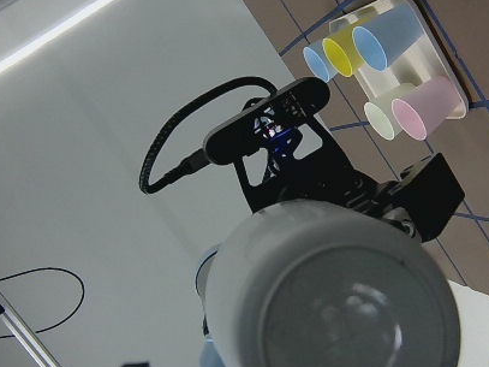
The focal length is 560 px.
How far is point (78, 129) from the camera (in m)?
2.418
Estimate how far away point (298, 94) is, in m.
0.346
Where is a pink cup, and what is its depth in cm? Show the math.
Location: (423, 110)
Opposite edges: (400, 124), (456, 92)
Size in pixels = √((456 - 400)² + (124 - 92)²) = 64 px
Actual size ≈ 10.0 cm
Depth = focal length × actual size / size in pixels = 560 × 10.0 / 64 = 87.5 cm
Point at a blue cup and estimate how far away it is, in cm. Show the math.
Location: (383, 39)
Opposite edges: (359, 53), (420, 23)
Size in pixels = √((420 - 359)² + (53 - 23)²) = 68 px
Actual size ≈ 10.1 cm
Depth = focal length × actual size / size in pixels = 560 × 10.1 / 68 = 83.2 cm
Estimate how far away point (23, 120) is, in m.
2.365
